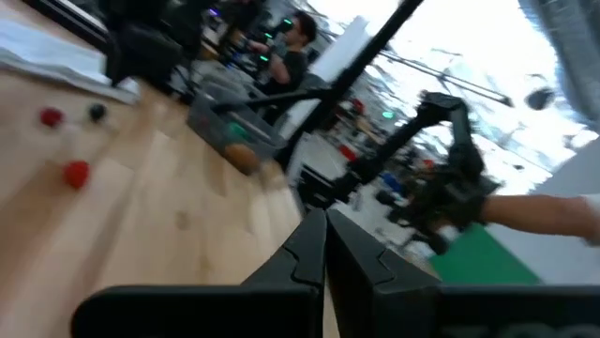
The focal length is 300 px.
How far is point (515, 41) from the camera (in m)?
3.241
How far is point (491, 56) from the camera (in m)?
3.672
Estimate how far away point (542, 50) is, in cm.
306.7
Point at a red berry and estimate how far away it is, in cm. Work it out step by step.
Position in the image: (76, 173)
Opposite edges: (76, 161), (76, 188)
Size in the image = 188 - 161 = 27 px
Physical size ~ 2.7 cm
Depth = focal length * physical size / size in the image = 300 * 2.7 / 27 = 30.0 cm
